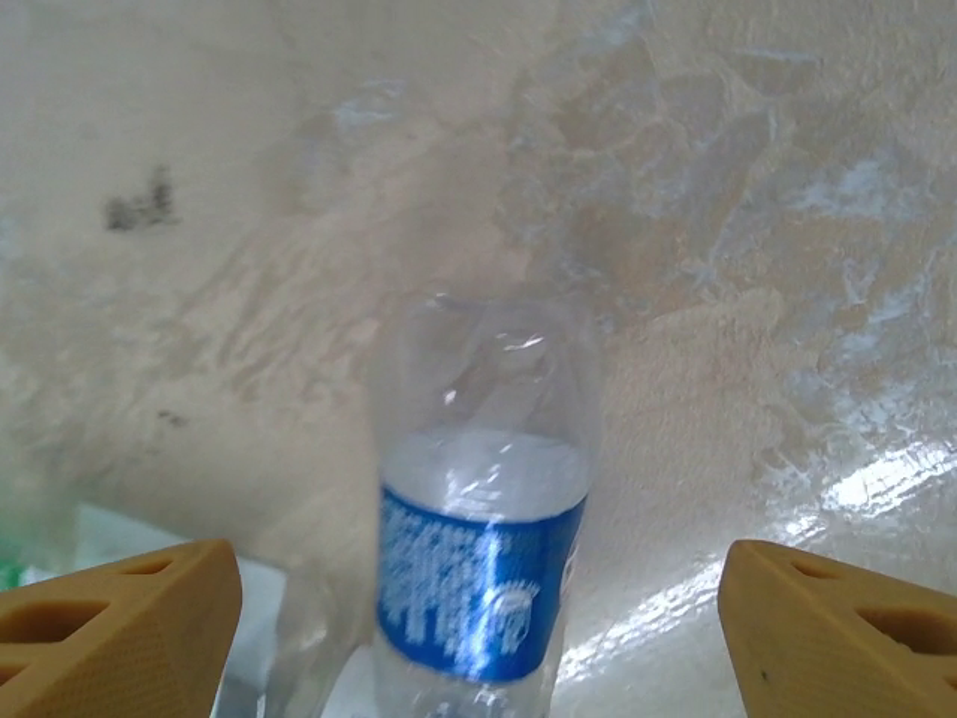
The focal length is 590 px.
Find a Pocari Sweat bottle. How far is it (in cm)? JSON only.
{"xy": [483, 385], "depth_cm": 12.8}
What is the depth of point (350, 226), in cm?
18.0
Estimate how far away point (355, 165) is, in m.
0.176
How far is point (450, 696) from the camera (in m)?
0.139
